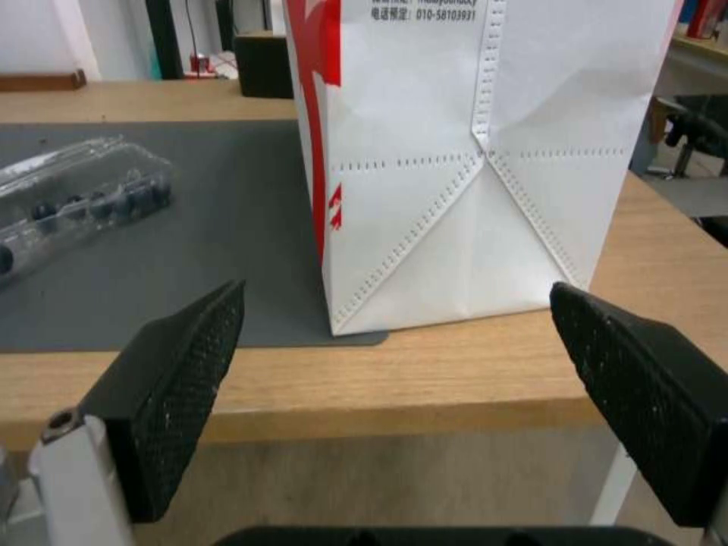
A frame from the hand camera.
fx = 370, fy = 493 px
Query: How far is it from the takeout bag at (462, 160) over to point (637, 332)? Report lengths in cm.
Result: 15.0 centimeters.
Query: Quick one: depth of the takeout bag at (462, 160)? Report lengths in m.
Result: 0.224 meters.
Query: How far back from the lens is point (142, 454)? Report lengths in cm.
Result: 6.8 centimeters.
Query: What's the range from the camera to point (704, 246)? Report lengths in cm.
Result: 35.4 centimeters.
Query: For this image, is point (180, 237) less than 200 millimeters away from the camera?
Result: Nope.
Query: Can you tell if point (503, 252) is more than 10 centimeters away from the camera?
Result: Yep.
